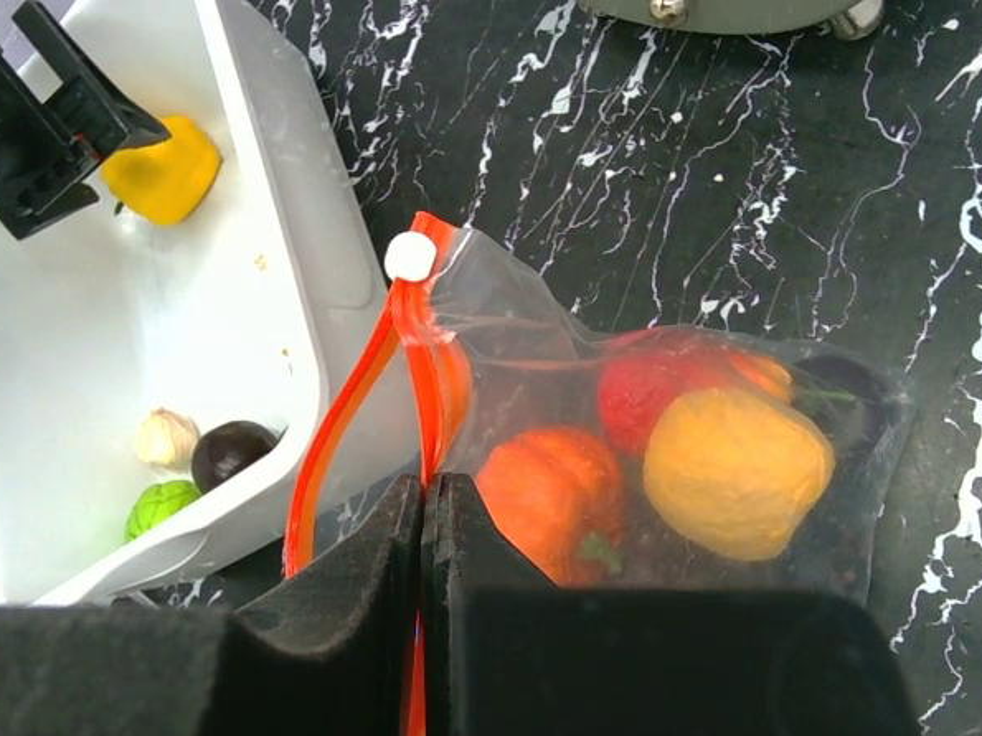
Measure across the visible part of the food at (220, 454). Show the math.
True span ≈ 5.8 cm
Edge pixels: (192, 472), (263, 427)
Apparent span = √((263 − 192)² + (472 − 427)²) = 84 px
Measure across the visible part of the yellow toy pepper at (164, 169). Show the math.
True span ≈ 9.2 cm
Edge pixels: (128, 206), (202, 132)
Apparent span = √((202 − 128)² + (206 − 132)²) = 105 px
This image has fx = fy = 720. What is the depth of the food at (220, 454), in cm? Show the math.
Depth = focal length × true span / apparent span = 720 × 5.8 / 84 = 49.7 cm
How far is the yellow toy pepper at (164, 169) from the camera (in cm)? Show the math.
Depth = focal length × true span / apparent span = 720 × 9.2 / 105 = 63.1 cm
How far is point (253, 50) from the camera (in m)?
0.46
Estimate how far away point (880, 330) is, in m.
0.34
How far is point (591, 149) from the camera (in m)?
0.44
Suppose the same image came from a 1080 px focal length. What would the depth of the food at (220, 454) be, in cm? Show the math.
Depth = focal length × true span / apparent span = 1080 × 5.8 / 84 = 74.6 cm
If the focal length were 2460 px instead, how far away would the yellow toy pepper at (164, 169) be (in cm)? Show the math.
Depth = focal length × true span / apparent span = 2460 × 9.2 / 105 = 215.5 cm
